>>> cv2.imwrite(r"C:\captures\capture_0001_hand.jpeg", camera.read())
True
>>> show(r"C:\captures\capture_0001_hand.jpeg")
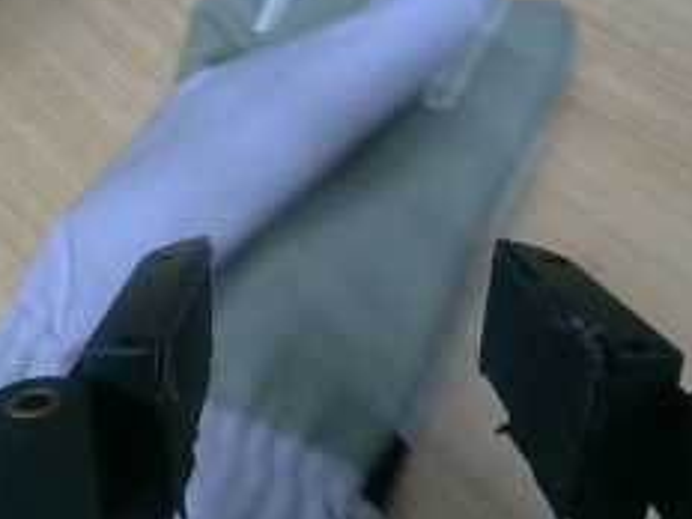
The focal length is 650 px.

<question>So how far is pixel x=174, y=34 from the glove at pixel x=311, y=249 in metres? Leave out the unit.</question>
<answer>0.11</answer>
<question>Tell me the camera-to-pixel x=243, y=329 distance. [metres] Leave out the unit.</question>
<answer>0.14</answer>
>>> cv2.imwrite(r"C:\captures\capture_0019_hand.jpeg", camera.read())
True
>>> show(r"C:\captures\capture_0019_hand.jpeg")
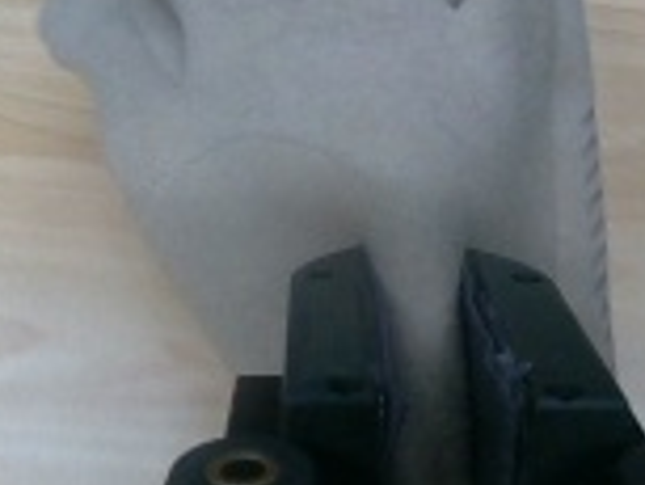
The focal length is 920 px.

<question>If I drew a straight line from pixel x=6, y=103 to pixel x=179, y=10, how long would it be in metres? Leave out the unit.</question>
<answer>0.09</answer>
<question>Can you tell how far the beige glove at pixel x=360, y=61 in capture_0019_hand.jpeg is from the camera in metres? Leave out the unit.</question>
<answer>0.16</answer>
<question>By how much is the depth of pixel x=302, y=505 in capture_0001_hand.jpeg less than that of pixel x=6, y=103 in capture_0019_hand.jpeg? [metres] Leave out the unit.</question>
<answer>0.12</answer>
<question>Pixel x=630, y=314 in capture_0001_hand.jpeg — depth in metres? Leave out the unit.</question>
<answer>0.08</answer>
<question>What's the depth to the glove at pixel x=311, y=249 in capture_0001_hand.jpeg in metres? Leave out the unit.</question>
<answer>0.16</answer>
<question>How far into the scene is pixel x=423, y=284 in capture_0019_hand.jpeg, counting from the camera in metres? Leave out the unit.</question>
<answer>0.13</answer>
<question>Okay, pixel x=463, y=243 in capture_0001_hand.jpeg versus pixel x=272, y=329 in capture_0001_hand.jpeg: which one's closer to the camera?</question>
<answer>pixel x=272, y=329 in capture_0001_hand.jpeg</answer>
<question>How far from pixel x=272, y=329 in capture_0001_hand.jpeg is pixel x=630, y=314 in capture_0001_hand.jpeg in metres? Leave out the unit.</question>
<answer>0.08</answer>
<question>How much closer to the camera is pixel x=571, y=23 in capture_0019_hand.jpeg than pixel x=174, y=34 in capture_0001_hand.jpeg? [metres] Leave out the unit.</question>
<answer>0.05</answer>
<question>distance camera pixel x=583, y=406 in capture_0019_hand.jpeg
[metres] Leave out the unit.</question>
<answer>0.07</answer>
